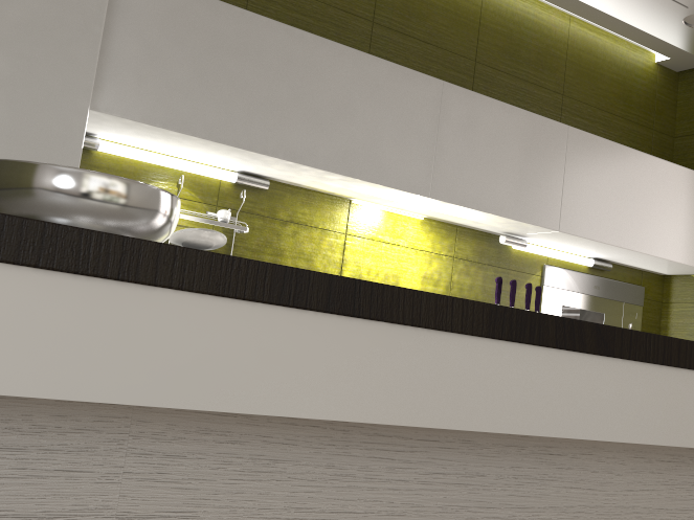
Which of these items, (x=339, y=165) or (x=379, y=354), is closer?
(x=379, y=354)

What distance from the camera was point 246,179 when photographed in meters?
3.19

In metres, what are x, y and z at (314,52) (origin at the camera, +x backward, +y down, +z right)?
(-3.00, -0.67, -0.10)

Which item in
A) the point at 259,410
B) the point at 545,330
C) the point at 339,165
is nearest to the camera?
the point at 259,410

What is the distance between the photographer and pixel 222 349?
1.18m

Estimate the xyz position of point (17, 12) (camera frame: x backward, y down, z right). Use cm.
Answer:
(-238, -62, -83)

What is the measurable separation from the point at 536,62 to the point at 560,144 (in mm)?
580

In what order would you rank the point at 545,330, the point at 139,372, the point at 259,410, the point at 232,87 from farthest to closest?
the point at 232,87, the point at 545,330, the point at 259,410, the point at 139,372

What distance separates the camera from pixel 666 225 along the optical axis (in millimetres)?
3937

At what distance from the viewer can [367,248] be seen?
349 cm

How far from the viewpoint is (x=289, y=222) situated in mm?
3319

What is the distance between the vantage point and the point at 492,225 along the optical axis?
363 centimetres

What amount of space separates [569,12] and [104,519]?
3.33m

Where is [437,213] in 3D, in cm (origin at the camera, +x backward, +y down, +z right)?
(-354, -18, 35)

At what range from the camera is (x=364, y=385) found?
1297mm

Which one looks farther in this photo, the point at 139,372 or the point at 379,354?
the point at 379,354

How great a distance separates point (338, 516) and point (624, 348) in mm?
561

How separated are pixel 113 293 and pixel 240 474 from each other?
1.41 feet

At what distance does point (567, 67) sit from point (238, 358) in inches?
129

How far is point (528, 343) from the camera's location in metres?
1.46

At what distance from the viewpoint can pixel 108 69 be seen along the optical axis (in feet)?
8.66

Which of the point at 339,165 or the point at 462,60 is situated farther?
the point at 462,60

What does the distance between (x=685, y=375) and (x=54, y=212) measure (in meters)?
1.12
